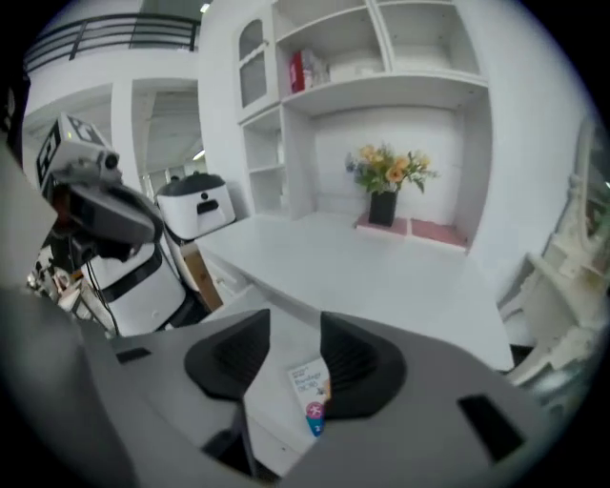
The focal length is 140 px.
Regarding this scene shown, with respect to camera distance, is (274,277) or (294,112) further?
(294,112)

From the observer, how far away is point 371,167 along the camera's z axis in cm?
37.2

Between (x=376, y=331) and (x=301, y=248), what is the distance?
0.383m

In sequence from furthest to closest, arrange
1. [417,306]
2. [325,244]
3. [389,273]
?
[325,244] > [389,273] > [417,306]

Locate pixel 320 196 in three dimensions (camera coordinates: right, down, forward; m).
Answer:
(0.123, -0.265, 0.778)

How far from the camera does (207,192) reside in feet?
2.921

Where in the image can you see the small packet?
(308,387)

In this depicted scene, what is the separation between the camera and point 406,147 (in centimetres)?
45.0

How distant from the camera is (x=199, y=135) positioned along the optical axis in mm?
2845

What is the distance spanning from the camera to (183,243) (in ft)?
2.757

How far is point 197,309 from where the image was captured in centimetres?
93.5

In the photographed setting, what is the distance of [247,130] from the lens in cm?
62.1

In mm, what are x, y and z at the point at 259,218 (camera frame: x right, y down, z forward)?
(-211, -138, 759)

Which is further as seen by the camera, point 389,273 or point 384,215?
point 384,215

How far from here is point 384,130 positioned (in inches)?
18.40

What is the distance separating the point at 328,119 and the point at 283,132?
279mm

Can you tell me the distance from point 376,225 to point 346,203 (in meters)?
0.248

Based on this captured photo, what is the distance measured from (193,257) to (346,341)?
0.845m
